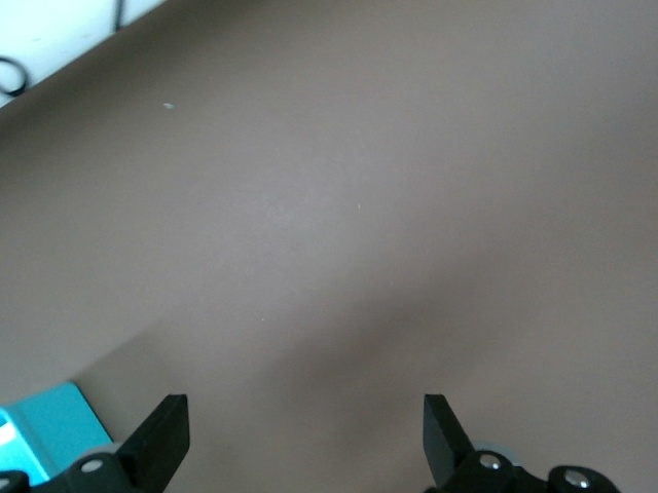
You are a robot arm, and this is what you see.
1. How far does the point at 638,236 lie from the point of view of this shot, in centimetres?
45.5 cm.
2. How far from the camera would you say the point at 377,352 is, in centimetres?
44.9 cm.
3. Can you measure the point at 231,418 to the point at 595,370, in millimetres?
420 mm.
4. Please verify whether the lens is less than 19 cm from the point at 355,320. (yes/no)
No.
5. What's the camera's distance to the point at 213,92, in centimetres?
44.2 cm.
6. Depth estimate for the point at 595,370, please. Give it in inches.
17.9 in.
